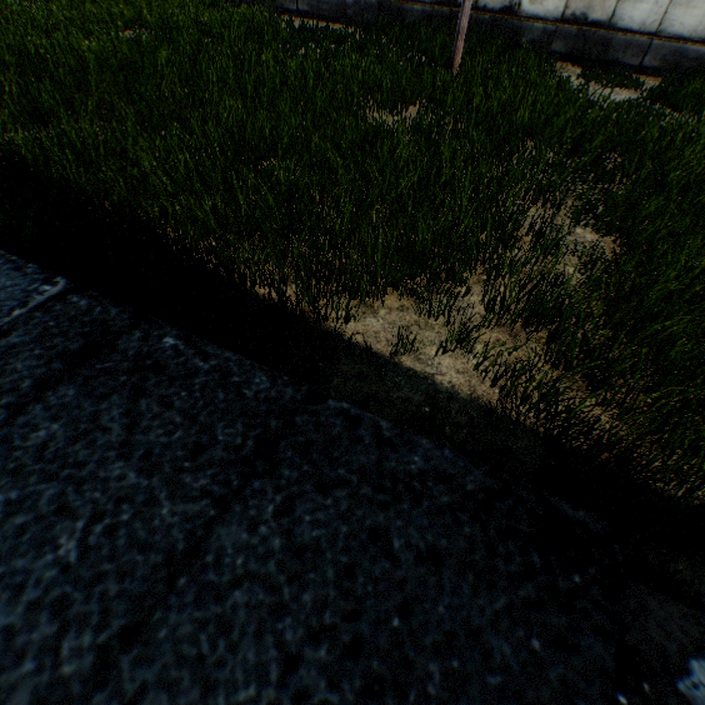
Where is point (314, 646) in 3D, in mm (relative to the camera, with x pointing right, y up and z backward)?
(-153, -1211, -1676)

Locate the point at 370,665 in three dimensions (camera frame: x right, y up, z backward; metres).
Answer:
(0.08, -1.26, -1.64)

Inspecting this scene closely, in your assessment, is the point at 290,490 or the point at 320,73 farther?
the point at 320,73

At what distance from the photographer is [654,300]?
370cm

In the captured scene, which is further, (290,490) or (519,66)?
(519,66)

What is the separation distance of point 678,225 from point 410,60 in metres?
8.13

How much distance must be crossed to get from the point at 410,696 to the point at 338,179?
5.29m

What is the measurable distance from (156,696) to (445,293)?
3652 mm

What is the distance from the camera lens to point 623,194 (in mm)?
5721

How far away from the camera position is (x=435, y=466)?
222 cm

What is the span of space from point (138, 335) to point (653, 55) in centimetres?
1464

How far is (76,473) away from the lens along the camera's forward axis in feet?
6.96

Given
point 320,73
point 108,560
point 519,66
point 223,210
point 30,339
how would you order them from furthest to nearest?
point 519,66 → point 320,73 → point 223,210 → point 30,339 → point 108,560

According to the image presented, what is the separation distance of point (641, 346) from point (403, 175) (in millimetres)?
3478

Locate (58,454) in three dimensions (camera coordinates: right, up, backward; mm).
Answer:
(-1574, -543, -2186)

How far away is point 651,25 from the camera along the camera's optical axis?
33.3 ft

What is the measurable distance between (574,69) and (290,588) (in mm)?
14471

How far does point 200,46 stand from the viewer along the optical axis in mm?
9483

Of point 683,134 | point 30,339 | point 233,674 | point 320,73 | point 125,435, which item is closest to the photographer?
point 233,674

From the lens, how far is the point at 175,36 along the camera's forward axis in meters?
10.0

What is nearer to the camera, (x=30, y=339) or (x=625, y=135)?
(x=30, y=339)

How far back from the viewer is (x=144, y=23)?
447 inches

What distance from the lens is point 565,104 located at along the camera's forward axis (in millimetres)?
7949
